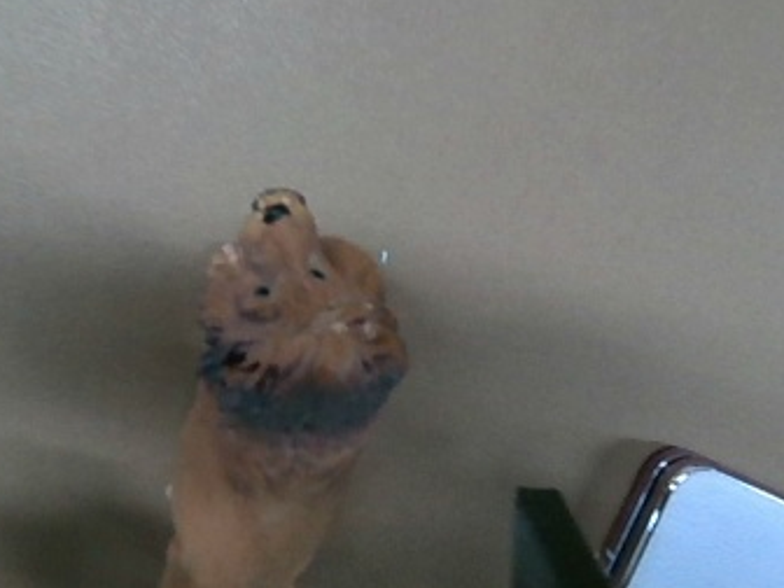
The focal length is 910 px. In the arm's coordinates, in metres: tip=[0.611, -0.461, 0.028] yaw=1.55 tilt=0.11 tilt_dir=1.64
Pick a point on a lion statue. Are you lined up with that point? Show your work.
Lion statue: at (269, 495)
Where the gripper would land: (253, 510)
Error right in the image ≈ 0.002 m
Error up in the image ≈ 0.011 m
Image right, in the arm's axes = (cos(yaw), sin(yaw)) = (cos(1.55), sin(1.55)) = (0.021, 1.000)
Image up, in the arm's axes = (-sin(yaw), cos(yaw)) = (-1.000, 0.021)
Move = error right · image right + error up · image up = 0.002 · (0.021, 1.000) + 0.011 · (-1.000, 0.021) = (-0.011, 0.002) m
Target = tip + move = (0.611, -0.461) + (-0.011, 0.002) = (0.600, -0.459) m
Distance to move = √((-0.011)² + 0.002²) = 0.011 m
Lined up (within 0.02 m)? 0.011 < 0.02, so yes
